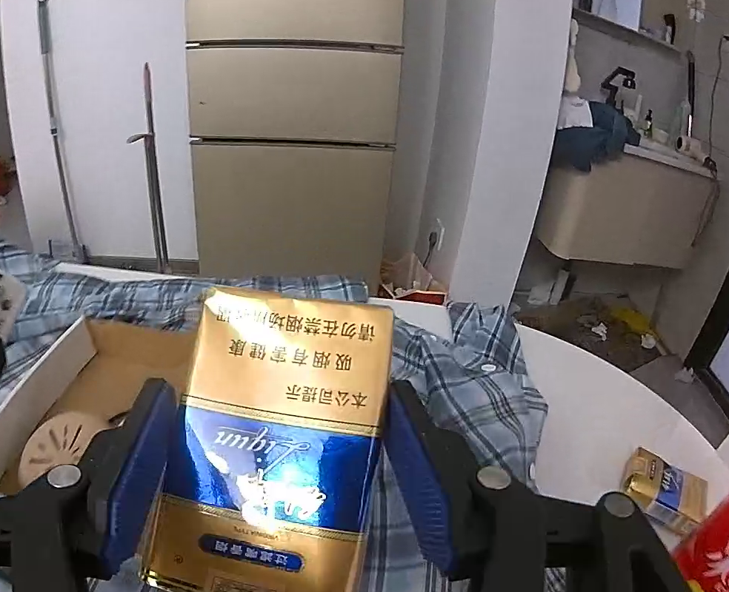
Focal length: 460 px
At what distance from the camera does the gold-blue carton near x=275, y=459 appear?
Approximately 10 centimeters.
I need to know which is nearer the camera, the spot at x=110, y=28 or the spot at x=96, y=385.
The spot at x=96, y=385.
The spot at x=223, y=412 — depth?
Approximately 11 centimeters.
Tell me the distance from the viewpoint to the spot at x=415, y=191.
Approximately 175 centimeters.
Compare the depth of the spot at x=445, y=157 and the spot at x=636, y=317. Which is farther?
The spot at x=636, y=317.
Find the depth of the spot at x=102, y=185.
Approximately 155 centimeters.
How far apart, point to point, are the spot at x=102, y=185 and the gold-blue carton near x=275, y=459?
Approximately 182 centimeters.
